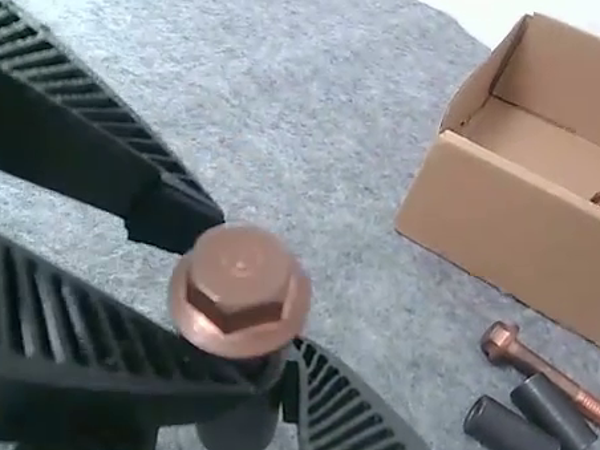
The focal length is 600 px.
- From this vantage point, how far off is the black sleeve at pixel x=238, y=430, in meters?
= 0.123
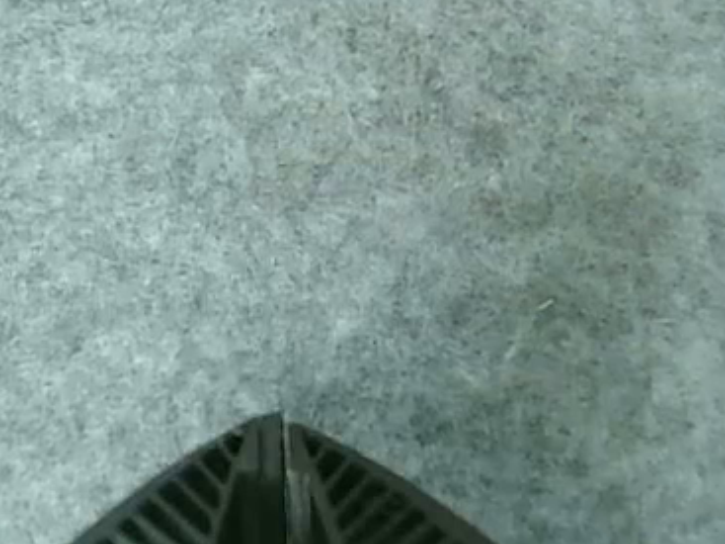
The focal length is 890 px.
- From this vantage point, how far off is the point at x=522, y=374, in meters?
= 0.171
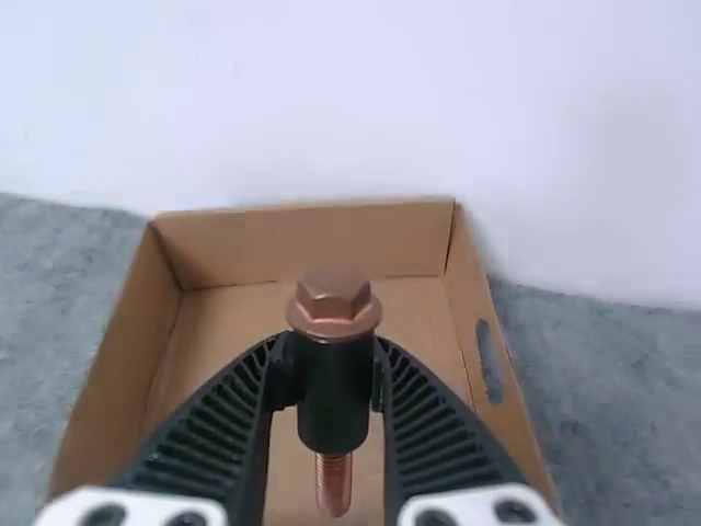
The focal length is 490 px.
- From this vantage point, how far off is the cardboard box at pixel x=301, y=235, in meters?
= 0.309
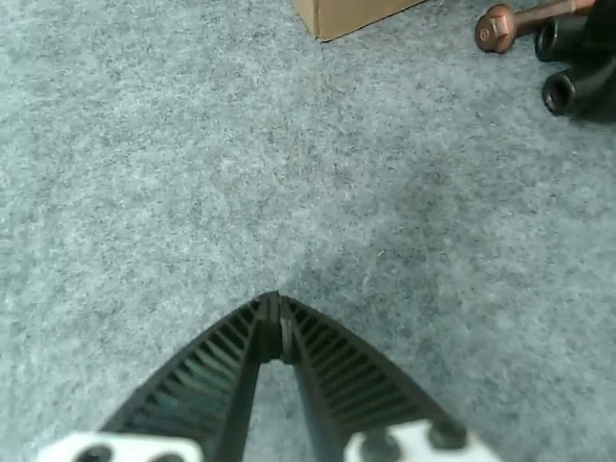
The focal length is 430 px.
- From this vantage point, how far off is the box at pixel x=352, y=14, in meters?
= 0.207
